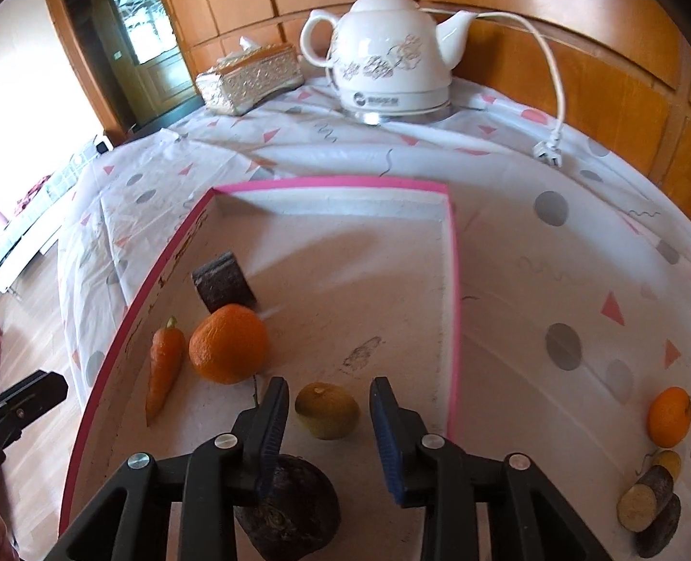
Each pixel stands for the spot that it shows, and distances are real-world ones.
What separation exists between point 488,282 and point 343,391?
0.366 ft

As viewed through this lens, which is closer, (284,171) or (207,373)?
(207,373)

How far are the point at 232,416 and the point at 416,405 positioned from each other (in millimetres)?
93

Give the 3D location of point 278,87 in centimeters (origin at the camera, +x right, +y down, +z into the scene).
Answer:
(-11.5, -35.9, 45.3)

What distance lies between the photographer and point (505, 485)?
54mm

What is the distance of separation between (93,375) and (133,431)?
0.07 metres

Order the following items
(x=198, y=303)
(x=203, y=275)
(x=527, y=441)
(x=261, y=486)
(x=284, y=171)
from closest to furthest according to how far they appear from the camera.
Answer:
1. (x=261, y=486)
2. (x=527, y=441)
3. (x=203, y=275)
4. (x=198, y=303)
5. (x=284, y=171)

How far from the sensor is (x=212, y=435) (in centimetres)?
12.8

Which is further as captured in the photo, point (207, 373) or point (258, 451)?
point (207, 373)

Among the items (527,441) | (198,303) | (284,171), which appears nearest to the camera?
(527,441)

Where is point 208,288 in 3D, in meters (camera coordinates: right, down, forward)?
(-0.073, 0.003, 0.147)

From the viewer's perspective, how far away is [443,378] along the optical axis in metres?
0.13

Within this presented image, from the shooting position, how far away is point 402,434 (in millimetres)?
77

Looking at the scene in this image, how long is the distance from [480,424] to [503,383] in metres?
0.03

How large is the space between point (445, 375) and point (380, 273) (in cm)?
7.4

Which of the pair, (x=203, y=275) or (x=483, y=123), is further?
(x=483, y=123)

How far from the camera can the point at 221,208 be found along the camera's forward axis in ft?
0.75

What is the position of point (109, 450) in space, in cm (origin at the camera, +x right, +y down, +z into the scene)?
(-14.7, 10.3, 11.8)

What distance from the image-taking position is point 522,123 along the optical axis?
0.29 metres

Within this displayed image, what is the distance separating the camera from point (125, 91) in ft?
7.75

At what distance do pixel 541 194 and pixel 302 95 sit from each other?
1.338 ft

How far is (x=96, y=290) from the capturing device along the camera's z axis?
0.22 meters

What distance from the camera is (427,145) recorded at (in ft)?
0.80
